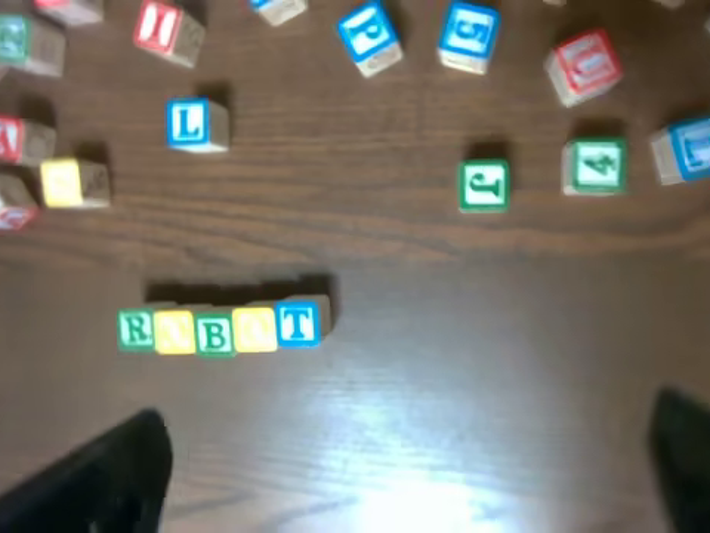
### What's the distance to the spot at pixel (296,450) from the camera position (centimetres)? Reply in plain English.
36.9 centimetres.

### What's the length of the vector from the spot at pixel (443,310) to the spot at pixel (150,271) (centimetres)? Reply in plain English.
I'd say 22.7 centimetres.

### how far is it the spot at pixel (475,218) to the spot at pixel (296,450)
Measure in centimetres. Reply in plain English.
About 21.9 centimetres apart.

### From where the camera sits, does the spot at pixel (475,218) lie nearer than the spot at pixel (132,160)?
yes

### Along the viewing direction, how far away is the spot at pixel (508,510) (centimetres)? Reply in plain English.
The depth is 33.4 centimetres.

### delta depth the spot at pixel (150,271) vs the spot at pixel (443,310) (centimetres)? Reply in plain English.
Roughly 5.2 centimetres farther from the camera.

